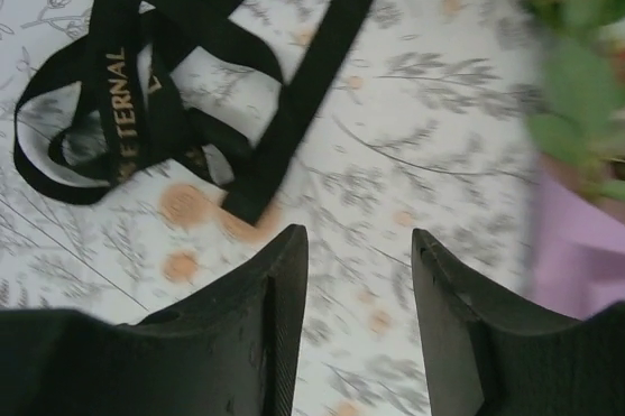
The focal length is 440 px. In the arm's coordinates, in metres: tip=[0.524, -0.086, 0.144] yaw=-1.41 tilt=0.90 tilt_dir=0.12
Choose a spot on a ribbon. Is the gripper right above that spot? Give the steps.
Ribbon: pixel (168, 79)
Spot straight below the gripper: (349, 216)
Offset right in the picture ≈ -0.104 m
Offset up in the picture ≈ 0.081 m
Picture right, in the arm's axes = (cos(yaw), sin(yaw)) = (cos(-1.41), sin(-1.41)) = (0.160, -0.987)
Picture up, in the arm's axes = (-sin(yaw), cos(yaw)) = (0.987, 0.160)
Move = offset right × picture right + offset up × picture up = -0.104 × (0.160, -0.987) + 0.081 × (0.987, 0.160) = (0.063, 0.116) m
Target = tip + move = (0.524, -0.086) + (0.063, 0.116) = (0.587, 0.030) m
Distance to move = √(0.063² + 0.116²) = 0.132 m
Lined up (within 0.02 m)? 0.132 ≥ 0.02, so no
